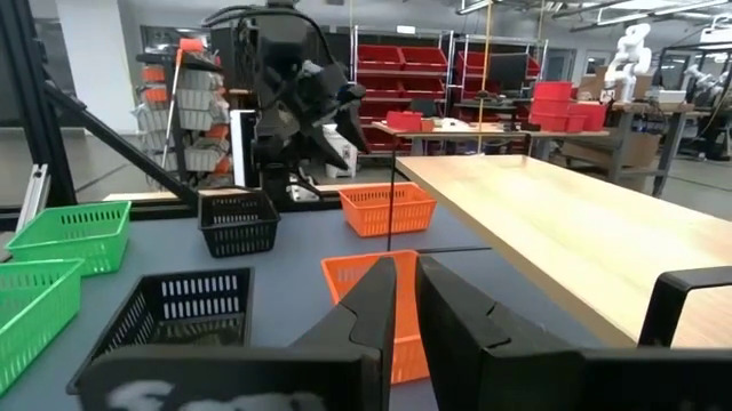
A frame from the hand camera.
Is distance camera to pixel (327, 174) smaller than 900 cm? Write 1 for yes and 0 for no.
1

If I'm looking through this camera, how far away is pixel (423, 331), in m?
About 0.094 m.

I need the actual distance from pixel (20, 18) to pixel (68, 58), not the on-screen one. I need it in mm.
About 3947 mm.

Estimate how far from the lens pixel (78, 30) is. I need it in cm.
About 343.4 cm.

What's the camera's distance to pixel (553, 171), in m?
About 0.418 m.

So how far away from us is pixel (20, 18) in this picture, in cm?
About 51.0 cm.

